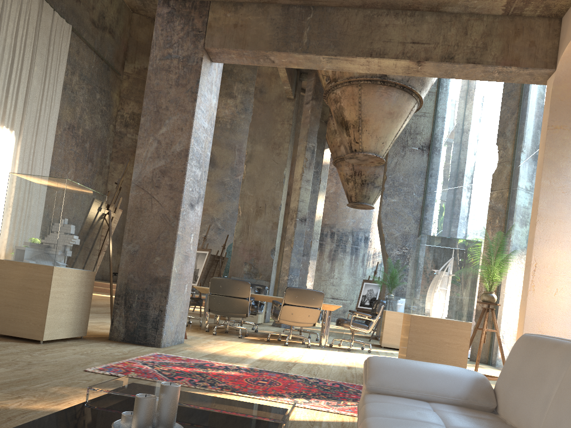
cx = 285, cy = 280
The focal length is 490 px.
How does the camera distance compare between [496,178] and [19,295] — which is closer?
[19,295]

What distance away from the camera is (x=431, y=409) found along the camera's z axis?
199 centimetres

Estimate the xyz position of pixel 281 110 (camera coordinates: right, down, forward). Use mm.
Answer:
(-92, -4292, 12394)

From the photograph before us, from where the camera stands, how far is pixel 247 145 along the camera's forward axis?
40.9ft

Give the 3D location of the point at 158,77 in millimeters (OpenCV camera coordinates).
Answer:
(-1416, -2251, 5444)

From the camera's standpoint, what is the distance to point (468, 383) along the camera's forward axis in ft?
7.08

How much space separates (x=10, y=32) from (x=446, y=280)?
91.7 feet

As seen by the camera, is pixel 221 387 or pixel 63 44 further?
pixel 63 44

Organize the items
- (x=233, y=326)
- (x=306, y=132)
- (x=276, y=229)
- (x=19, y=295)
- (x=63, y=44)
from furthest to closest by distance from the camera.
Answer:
(x=63, y=44) → (x=276, y=229) → (x=306, y=132) → (x=233, y=326) → (x=19, y=295)

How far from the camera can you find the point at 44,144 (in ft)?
51.9

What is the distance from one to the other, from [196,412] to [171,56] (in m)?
4.62

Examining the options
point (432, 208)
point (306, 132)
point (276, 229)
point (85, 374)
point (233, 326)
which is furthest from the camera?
point (432, 208)

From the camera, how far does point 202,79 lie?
5469 millimetres

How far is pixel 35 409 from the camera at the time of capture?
248 cm

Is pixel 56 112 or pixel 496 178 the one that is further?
pixel 56 112

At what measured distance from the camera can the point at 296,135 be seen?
20.0 meters

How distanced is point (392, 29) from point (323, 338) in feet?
14.8

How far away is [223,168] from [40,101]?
670cm

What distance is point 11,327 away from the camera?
453 cm

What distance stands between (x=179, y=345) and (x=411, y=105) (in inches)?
263

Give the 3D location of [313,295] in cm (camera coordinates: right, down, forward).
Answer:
(41, 23, 728)

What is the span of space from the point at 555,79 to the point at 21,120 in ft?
48.0

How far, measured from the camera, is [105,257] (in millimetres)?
20179
